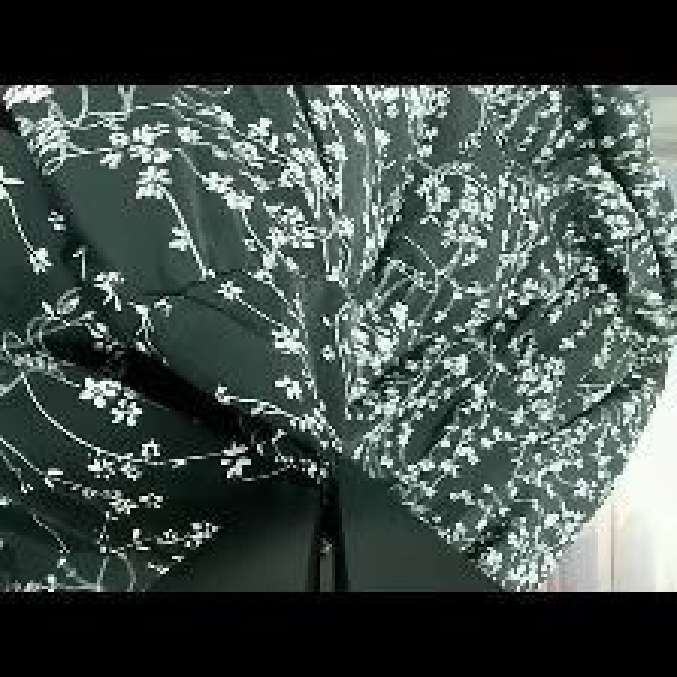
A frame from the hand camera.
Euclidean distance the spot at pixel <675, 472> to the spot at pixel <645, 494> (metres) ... 0.051
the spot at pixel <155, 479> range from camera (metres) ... 0.131
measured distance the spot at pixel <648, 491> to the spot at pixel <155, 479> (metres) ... 0.617
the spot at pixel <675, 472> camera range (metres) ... 0.671
